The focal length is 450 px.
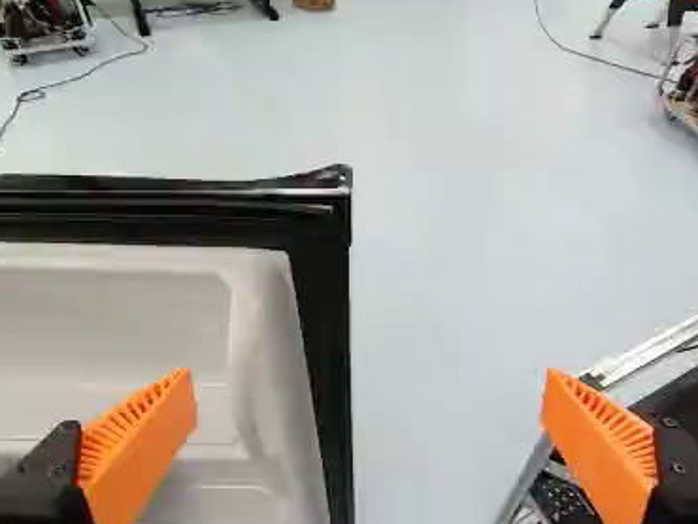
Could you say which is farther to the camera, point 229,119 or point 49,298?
point 229,119

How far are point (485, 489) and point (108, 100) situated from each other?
239.9 cm

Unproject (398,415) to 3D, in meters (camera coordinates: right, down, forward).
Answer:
(0.114, 0.346, 0.996)

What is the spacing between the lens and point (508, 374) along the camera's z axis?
3.516ft

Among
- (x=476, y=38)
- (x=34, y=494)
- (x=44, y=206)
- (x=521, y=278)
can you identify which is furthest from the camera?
(x=476, y=38)

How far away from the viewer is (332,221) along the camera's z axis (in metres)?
0.249

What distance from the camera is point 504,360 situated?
43.36 inches

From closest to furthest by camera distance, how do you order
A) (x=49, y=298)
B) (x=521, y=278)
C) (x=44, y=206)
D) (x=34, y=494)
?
(x=34, y=494), (x=44, y=206), (x=49, y=298), (x=521, y=278)

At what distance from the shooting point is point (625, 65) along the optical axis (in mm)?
2606

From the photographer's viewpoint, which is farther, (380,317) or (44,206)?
(380,317)

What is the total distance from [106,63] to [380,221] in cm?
210.3

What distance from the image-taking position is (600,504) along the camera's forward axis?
0.430 feet

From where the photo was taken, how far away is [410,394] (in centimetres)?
103.6

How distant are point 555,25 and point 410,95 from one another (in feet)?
5.393

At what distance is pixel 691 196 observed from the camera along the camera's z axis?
161.9 centimetres

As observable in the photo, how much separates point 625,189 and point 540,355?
0.940 metres

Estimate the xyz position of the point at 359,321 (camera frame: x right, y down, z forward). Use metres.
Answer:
(0.030, 0.161, 1.209)

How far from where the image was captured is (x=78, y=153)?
75.75 inches

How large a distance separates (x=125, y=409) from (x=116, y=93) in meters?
2.623

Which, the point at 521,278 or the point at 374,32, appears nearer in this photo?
the point at 521,278

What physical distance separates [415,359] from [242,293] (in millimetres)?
912

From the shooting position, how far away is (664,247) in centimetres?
140.9

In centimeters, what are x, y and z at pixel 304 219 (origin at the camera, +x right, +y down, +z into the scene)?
(-2.3, -2.3, 24.7)
